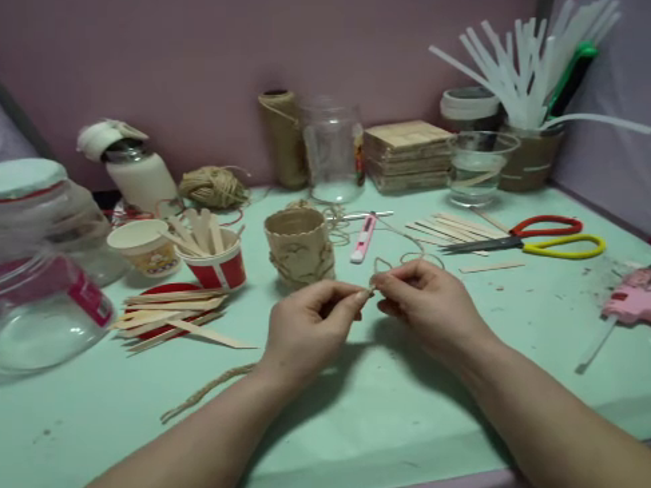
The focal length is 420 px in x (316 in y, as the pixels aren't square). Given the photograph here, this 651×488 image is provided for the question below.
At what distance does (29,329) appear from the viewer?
47.6 centimetres

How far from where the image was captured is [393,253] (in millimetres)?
536

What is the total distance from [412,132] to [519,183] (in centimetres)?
19.4

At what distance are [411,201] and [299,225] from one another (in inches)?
10.14

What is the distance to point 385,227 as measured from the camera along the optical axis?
590mm

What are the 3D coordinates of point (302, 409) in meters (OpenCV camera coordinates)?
(-0.019, 0.187, 0.348)

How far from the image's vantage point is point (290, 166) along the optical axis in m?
0.701

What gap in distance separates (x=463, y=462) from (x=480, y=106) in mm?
606

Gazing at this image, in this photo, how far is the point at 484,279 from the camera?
0.486m

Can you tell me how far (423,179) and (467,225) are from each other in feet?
0.500

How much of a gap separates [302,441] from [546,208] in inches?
20.61

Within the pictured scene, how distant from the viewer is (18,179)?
435 mm

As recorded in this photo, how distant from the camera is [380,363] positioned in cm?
39.0

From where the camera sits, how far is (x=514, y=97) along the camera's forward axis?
0.592 meters

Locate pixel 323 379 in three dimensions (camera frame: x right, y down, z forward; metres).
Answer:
(-0.002, 0.164, 0.374)

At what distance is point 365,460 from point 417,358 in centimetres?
12.5

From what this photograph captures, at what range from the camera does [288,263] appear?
1.489ft

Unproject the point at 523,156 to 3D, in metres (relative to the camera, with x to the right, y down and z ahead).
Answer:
(0.292, -0.170, 0.624)
